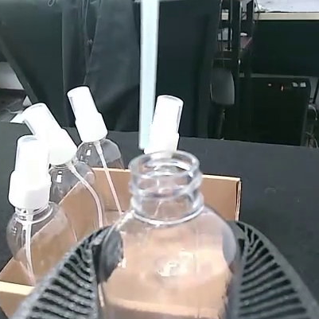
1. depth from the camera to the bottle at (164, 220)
around 10.3 cm
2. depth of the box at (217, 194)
around 33.2 cm
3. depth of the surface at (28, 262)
around 23.7 cm
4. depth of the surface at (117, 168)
around 32.8 cm
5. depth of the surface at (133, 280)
around 10.3 cm
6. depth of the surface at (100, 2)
around 63.9 cm
